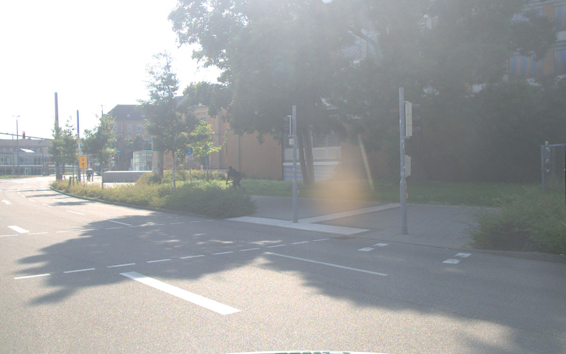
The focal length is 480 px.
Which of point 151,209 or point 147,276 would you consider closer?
point 147,276

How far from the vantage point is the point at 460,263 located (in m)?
8.17

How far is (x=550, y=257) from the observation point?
8518mm

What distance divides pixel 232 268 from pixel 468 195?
12.3 metres

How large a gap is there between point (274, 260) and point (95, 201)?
76.4ft

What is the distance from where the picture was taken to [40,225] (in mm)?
14980

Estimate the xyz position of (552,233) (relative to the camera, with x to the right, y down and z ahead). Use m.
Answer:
(4.91, 1.05, 8.83)

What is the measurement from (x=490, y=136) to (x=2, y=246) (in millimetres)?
23367

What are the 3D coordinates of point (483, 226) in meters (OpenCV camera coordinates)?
(3.98, 1.00, 9.65)

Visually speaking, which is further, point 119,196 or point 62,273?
point 119,196

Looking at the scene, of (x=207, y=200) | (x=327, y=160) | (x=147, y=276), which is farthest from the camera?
(x=327, y=160)

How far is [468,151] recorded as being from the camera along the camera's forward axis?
2670 cm

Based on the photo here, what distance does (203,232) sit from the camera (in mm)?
12914

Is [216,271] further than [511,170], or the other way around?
[511,170]

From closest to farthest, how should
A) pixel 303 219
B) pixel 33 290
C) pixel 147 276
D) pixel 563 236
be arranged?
pixel 33 290, pixel 147 276, pixel 563 236, pixel 303 219

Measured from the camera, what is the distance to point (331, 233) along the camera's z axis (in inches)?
490

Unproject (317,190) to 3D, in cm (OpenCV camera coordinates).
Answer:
(160, 82, 2560)

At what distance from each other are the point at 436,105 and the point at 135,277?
1650cm

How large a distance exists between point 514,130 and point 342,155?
14736 millimetres

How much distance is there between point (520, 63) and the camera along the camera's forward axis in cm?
4280

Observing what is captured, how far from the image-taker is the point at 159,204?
68.5ft

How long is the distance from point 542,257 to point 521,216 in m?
1.00

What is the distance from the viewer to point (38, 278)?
7.14 m
